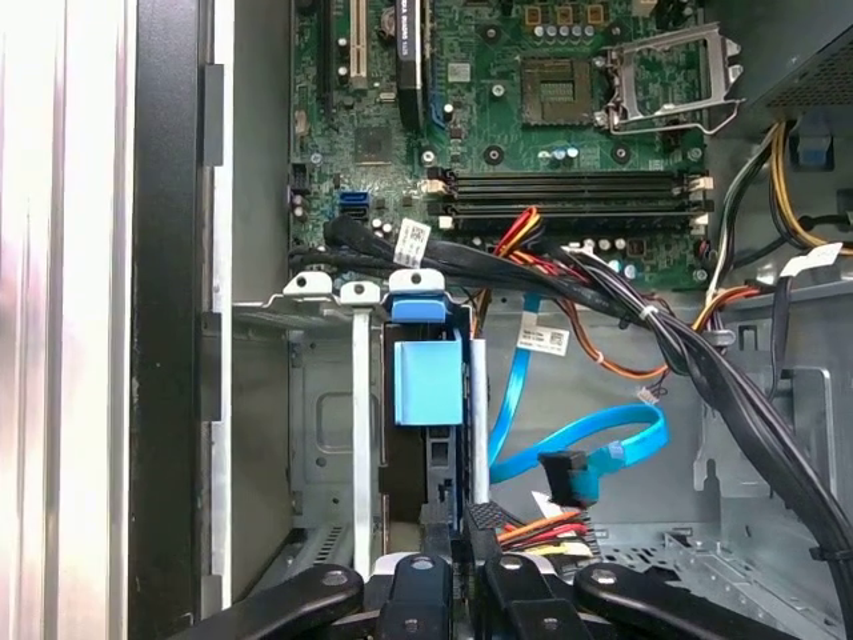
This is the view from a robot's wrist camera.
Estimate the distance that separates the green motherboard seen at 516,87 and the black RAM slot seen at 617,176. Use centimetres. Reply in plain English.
Best guess: 8 centimeters.

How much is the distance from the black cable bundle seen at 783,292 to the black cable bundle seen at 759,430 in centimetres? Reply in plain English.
7 centimeters or so.

